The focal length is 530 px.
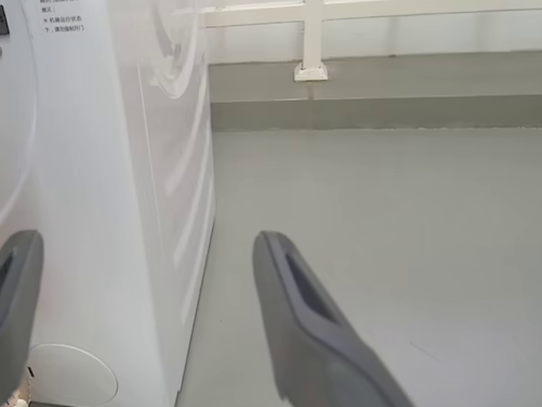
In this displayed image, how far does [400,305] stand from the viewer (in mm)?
810

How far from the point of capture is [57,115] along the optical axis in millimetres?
386

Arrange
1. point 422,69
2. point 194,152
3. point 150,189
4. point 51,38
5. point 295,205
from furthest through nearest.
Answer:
1. point 422,69
2. point 295,205
3. point 194,152
4. point 150,189
5. point 51,38

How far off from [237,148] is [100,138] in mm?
813

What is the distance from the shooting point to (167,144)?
0.536 m

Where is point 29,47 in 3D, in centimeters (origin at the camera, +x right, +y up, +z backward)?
(-18.0, 12.0, -37.3)

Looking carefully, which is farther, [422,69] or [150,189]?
[422,69]

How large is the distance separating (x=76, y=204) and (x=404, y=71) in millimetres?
1090

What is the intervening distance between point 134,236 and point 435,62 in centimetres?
114.0

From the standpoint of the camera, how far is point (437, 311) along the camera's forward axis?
0.802 meters

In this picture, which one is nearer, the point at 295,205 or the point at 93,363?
the point at 93,363

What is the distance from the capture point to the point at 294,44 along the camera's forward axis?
1.407m

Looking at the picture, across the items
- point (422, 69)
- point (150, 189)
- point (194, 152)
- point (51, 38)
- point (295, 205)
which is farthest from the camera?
point (422, 69)

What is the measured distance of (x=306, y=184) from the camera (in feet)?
3.554

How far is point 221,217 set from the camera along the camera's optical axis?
3.219 feet

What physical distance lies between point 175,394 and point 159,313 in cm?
14.3

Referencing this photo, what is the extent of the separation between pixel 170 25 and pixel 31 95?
0.639 ft

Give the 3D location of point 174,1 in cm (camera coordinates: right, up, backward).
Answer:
(-9.9, 21.0, -54.6)

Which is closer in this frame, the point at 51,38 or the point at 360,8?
the point at 51,38

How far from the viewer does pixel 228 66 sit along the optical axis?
4.738ft

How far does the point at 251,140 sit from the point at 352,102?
9.00 inches

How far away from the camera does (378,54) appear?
1.467m

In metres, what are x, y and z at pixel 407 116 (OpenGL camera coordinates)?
(0.280, 0.188, -1.258)
